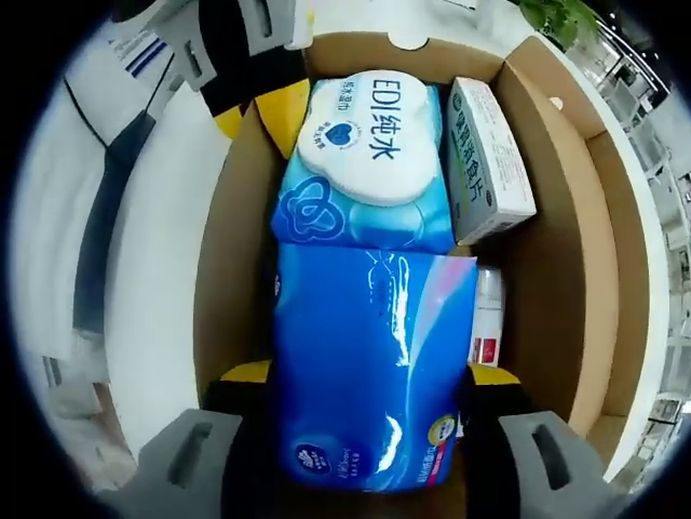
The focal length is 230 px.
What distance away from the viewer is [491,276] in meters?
0.122

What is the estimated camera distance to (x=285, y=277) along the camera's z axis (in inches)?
3.54

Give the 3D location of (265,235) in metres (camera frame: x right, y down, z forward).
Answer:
(-0.052, -0.016, 0.114)

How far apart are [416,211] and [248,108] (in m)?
0.097

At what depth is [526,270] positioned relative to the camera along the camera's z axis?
0.338ft

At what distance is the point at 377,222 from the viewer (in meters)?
0.105

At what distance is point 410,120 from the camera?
105 millimetres

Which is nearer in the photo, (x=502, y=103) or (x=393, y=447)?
(x=393, y=447)

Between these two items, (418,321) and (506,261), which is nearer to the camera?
(418,321)

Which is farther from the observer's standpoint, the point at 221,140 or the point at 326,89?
the point at 221,140

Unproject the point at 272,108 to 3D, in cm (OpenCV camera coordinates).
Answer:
(-4.4, -7.6, 8.6)

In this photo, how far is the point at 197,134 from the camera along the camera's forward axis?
0.183m

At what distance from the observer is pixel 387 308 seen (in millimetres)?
89

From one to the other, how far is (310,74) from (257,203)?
0.387 feet

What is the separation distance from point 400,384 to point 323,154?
0.111m

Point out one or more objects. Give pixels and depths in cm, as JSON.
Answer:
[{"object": "wipes", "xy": [368, 161], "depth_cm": 10.0}, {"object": "open box", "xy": [231, 270], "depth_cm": 8.7}, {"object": "blue pack", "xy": [373, 357], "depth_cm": 8.6}]

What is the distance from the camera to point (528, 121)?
0.089 metres

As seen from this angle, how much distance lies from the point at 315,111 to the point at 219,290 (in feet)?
0.351
